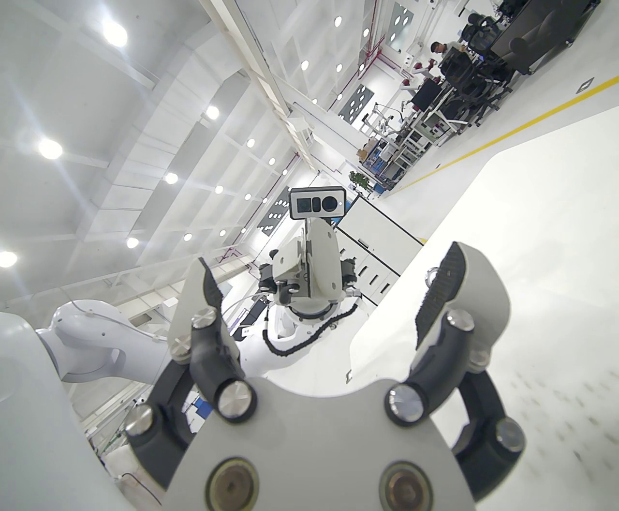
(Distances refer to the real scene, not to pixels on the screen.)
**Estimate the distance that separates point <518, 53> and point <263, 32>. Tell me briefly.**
Roughly 3.58 m in a straight line.

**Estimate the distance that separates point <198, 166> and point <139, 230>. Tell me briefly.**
Roughly 1.63 m in a straight line.

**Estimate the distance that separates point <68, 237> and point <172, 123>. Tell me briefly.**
Roughly 2.21 m in a straight line.

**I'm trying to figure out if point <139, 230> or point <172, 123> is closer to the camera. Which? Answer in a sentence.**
That's point <172, 123>.

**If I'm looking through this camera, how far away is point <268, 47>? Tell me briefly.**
Close to 3.72 m.

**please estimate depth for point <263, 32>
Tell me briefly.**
3.44 m from the camera.

